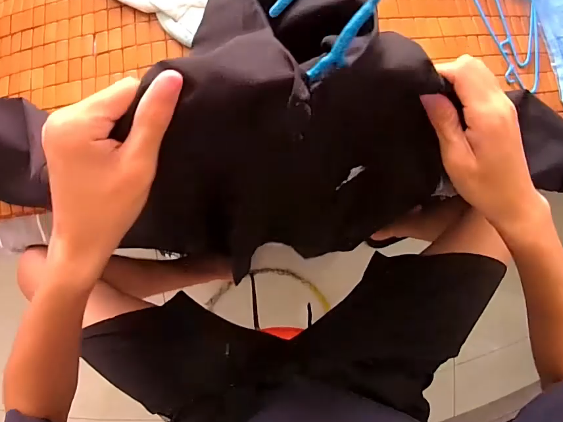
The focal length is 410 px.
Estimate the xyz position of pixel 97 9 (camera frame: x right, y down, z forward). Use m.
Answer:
(-0.312, -0.334, 0.575)

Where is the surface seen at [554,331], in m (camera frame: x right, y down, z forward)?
(0.259, 0.124, 0.313)

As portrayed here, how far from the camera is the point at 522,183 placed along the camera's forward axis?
0.275 m

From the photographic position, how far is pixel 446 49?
2.041 feet

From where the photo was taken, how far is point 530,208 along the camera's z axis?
0.284 meters

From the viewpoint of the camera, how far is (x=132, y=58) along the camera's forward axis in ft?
1.898

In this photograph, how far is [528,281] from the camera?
1.045 ft

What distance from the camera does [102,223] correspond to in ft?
0.771

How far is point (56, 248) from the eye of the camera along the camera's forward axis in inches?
9.71

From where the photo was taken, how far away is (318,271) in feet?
4.355

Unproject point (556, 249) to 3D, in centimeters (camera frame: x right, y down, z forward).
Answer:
(24.1, 4.2, 29.7)

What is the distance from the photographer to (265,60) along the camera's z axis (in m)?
0.229
